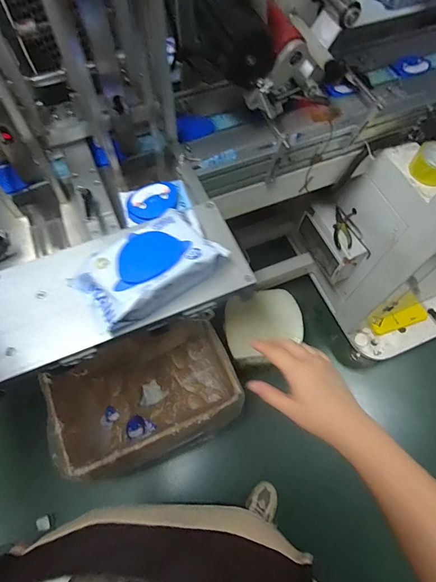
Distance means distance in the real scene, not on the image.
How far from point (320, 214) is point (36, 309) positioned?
892mm

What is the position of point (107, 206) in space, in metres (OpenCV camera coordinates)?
(-0.196, -0.150, 0.633)

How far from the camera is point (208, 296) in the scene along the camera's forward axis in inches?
22.18

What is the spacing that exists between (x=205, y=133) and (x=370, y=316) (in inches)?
35.18

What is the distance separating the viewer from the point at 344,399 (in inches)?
14.69

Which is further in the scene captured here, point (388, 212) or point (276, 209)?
point (276, 209)

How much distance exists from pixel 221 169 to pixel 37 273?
41.5 centimetres

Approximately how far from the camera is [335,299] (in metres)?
1.377

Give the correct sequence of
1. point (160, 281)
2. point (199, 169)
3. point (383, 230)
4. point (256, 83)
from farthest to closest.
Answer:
point (383, 230) → point (199, 169) → point (256, 83) → point (160, 281)

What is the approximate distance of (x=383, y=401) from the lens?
148.6 centimetres

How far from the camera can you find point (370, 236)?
1068 mm

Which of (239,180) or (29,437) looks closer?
(239,180)

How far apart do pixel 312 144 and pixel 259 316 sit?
70.1cm

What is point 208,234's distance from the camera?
0.589 m

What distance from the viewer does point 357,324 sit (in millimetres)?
1345

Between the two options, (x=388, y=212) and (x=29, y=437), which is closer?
(x=388, y=212)

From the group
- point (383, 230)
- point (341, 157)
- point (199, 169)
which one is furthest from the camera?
point (383, 230)

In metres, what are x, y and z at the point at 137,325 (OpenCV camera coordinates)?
(-0.121, 0.051, 0.530)

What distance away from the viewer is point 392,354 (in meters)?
1.355

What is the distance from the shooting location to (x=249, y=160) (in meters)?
0.761

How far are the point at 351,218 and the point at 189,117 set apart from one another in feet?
1.950

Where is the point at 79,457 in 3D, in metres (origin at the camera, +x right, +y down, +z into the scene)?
(-0.395, 0.475, 1.018)

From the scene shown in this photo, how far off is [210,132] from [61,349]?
549 mm
